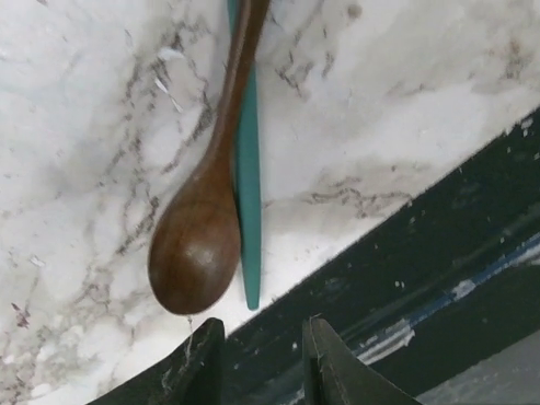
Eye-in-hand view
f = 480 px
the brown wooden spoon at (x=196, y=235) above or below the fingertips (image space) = Above.
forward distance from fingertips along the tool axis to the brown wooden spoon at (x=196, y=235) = 3.1 centimeters.
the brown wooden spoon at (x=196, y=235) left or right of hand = Left.
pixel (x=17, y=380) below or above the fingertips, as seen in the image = Below.
